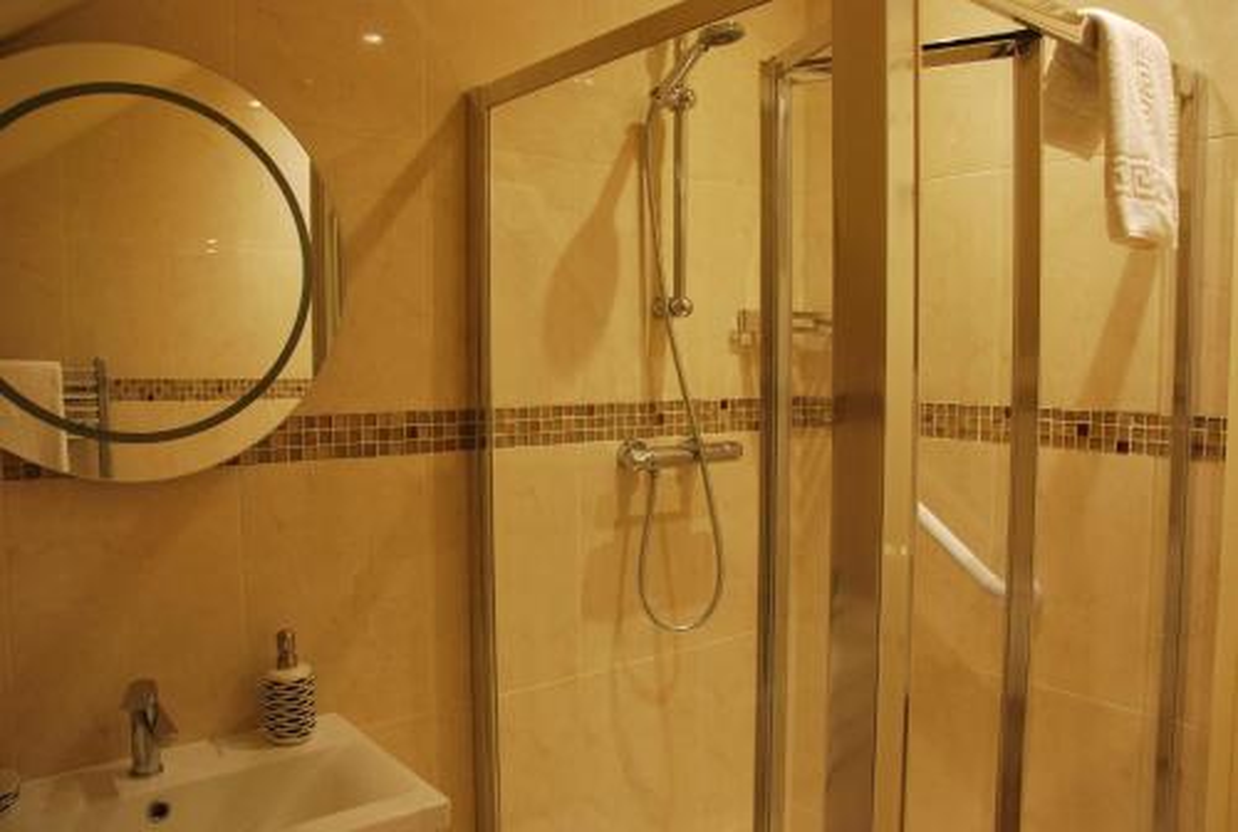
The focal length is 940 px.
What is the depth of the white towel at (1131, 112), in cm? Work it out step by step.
Opposite edges: (1123, 16), (1153, 245)
Actual size ≈ 30.2 cm
Size in pixels = sqrt((1153 - 1123)^2 + (245 - 16)^2) = 231 px
Distance = focal length * actual size / size in pixels = 940 * 30.2 / 231 = 122.9 cm
